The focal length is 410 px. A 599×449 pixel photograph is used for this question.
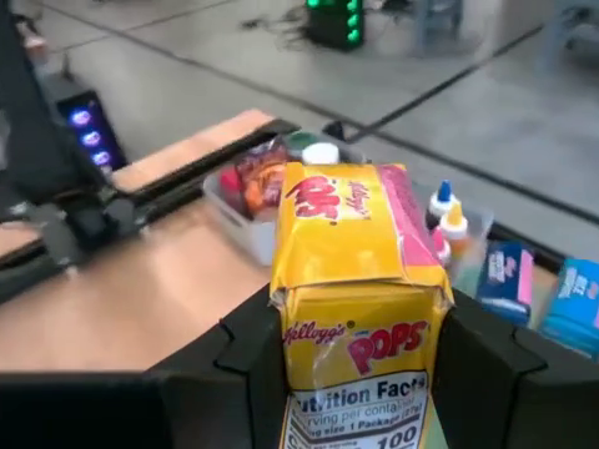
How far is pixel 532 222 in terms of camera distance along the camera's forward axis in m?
1.659

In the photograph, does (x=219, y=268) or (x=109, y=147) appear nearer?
(x=219, y=268)

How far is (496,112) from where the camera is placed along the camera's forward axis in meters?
2.375

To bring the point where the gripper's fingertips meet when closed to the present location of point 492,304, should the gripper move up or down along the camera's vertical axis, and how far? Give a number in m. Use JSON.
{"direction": "down", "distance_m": 0.043}

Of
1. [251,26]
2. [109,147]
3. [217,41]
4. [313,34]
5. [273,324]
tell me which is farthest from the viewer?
[251,26]

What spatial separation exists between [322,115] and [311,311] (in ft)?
8.534

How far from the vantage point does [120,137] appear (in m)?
2.649

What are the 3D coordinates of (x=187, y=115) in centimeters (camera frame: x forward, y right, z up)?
(279.8, -75.8, 74.4)

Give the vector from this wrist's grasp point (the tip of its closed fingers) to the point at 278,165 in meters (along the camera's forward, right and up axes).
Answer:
(0.423, -0.043, 0.095)

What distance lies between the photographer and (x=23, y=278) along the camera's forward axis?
54.0cm

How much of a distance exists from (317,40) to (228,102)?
3.996 ft

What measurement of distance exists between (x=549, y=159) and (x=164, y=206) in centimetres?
201.7

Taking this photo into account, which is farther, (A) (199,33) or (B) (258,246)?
(A) (199,33)

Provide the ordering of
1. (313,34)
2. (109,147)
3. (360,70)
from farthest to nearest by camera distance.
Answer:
1. (313,34)
2. (360,70)
3. (109,147)

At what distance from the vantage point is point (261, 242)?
19.53 inches

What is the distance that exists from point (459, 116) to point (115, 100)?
2481 mm

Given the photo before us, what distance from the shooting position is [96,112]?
6.534 feet

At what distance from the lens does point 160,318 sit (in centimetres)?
48.5

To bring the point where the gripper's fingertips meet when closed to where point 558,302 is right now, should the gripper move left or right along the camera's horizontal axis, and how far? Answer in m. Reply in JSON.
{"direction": "right", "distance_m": 0.175}

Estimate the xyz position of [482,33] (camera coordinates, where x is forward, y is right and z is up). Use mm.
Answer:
(3351, 1558, 1631)

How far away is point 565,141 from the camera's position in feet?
6.781

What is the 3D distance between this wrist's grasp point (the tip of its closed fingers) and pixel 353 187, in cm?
2.8

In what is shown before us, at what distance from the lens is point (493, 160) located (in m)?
2.026

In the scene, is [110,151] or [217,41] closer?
[110,151]

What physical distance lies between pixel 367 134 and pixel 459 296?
2.362 m

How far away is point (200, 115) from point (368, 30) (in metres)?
1.801

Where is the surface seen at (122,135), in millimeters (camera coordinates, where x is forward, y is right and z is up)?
(2676, -1141, 578)
